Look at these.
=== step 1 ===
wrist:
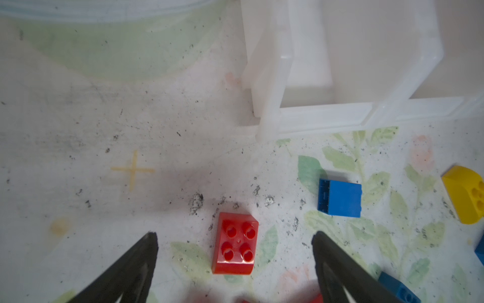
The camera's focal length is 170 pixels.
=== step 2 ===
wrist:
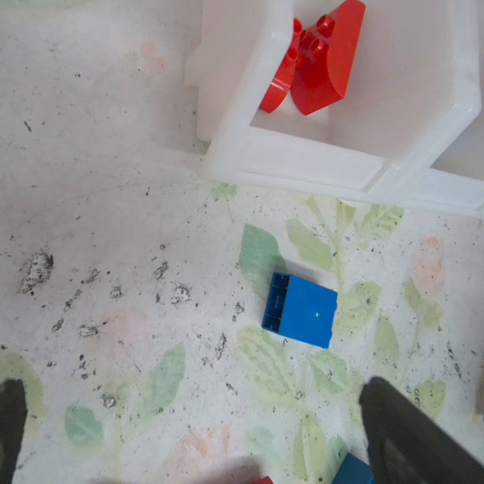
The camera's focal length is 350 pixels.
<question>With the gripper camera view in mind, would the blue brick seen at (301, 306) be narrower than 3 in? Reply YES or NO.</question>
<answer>YES.</answer>
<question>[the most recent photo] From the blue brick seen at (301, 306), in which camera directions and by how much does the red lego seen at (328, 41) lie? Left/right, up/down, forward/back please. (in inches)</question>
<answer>0.7 in right, then 5.4 in up, then 0.2 in forward.</answer>
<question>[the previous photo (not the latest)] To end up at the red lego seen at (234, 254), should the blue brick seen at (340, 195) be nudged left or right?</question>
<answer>Left.</answer>
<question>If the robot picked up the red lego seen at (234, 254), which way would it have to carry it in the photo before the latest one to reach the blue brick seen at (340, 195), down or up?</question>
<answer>Up.</answer>
